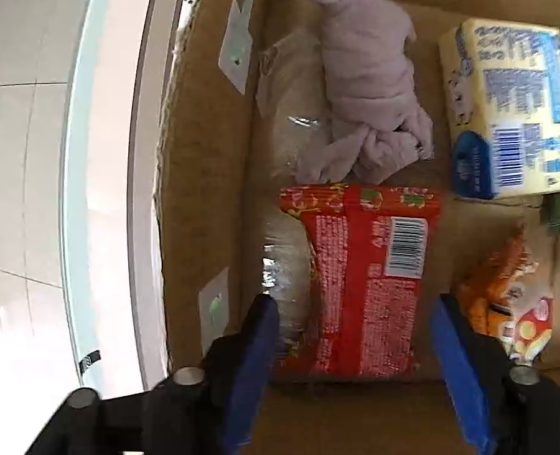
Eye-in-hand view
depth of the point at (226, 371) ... 85 millimetres
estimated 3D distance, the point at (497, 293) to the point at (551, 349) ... 103 millimetres
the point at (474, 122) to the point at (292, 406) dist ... 170 millimetres
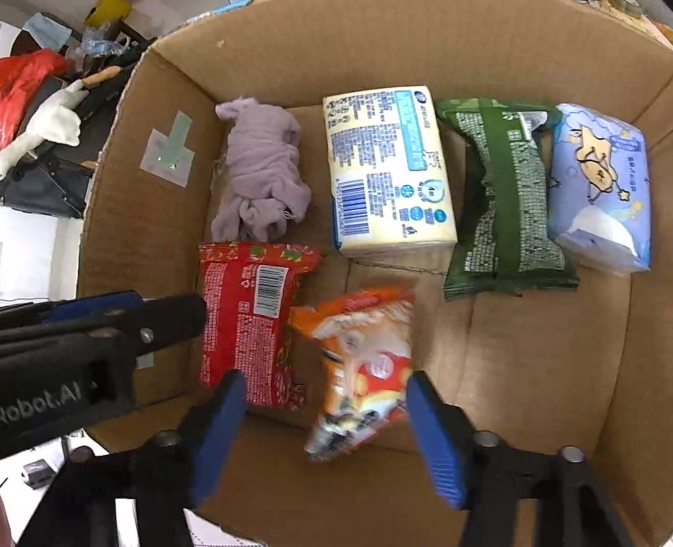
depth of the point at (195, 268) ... 215 millimetres
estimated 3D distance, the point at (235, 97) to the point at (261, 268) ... 134 millimetres
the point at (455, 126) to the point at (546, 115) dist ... 53 millimetres
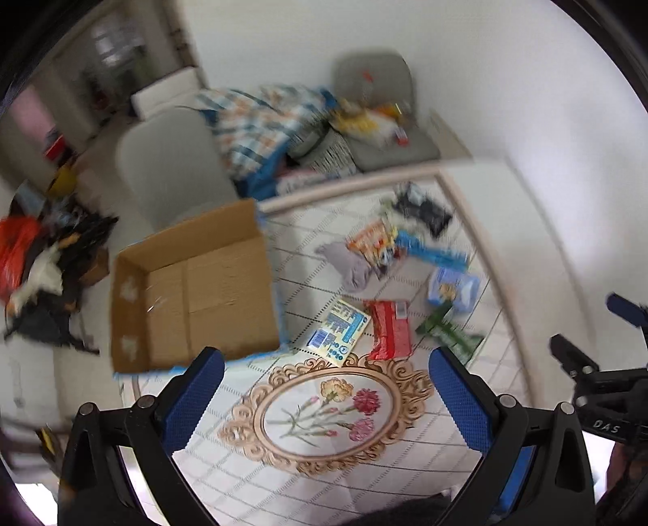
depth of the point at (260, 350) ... 371 millimetres
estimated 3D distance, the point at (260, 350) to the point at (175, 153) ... 683 millimetres
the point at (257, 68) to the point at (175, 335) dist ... 1021 millimetres
